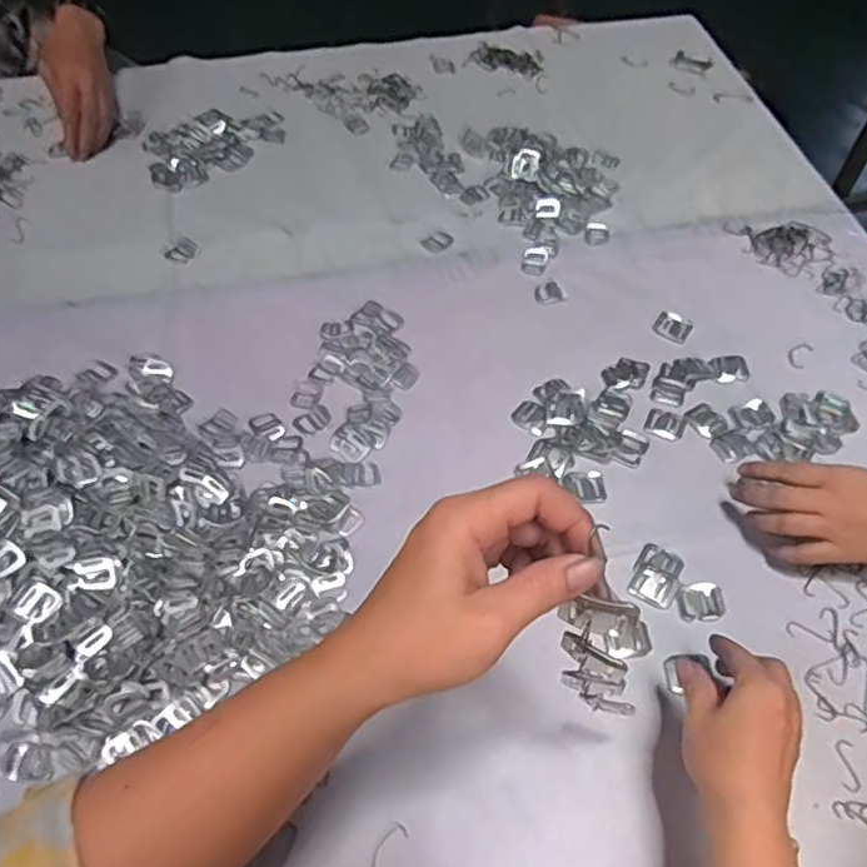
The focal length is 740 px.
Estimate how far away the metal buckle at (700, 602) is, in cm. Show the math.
Opposite edges: (676, 601), (724, 601)
True span ≈ 3.8 cm
Apparent span = 724 - 676 = 48 px
Depth = focal length × true span / apparent span = 740 × 3.8 / 48 = 58.6 cm
